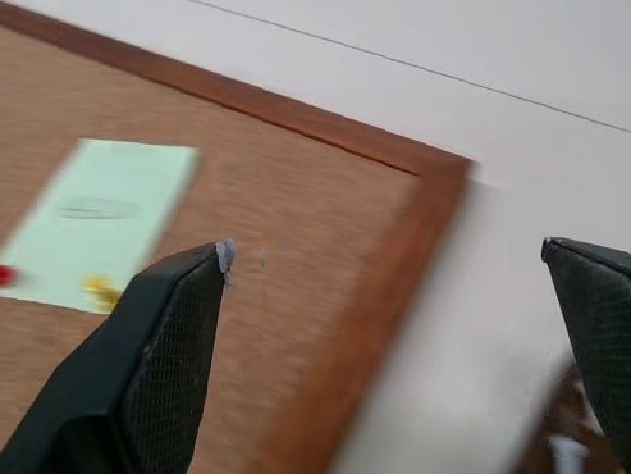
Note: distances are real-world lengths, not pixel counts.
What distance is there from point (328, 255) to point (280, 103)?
91 millimetres

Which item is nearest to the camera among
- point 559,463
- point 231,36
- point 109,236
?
point 559,463

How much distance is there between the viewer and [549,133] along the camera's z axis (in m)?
0.241

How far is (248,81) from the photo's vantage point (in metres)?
0.264

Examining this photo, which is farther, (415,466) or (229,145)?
(229,145)

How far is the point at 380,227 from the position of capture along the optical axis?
7.42 inches

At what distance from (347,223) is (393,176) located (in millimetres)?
32

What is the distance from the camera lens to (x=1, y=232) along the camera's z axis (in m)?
0.187

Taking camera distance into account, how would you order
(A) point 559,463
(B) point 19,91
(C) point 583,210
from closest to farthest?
(A) point 559,463 < (C) point 583,210 < (B) point 19,91

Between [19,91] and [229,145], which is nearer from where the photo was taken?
[229,145]

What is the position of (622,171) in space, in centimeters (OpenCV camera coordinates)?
(14.2, -3.0, 22.4)

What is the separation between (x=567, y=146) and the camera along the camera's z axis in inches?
9.22

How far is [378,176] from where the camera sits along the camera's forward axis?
206 millimetres

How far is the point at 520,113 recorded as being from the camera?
0.250 m

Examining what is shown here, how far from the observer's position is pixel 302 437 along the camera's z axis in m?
0.142

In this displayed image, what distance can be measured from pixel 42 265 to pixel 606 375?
0.172m

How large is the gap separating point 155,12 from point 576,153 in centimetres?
25.6

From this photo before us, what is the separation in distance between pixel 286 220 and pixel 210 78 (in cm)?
9.9

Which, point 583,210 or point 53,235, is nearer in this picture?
point 53,235

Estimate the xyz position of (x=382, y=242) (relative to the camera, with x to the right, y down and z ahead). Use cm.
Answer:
(2.4, 0.2, 18.3)

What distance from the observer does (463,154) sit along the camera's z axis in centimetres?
23.0

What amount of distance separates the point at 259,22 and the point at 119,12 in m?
0.087

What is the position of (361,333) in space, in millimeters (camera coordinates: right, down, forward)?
(15, 30, 159)
